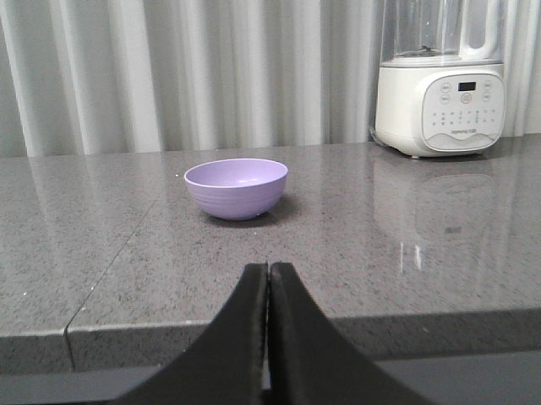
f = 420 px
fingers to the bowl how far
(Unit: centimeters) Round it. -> The bowl sits 36 centimeters from the gripper's fingertips.
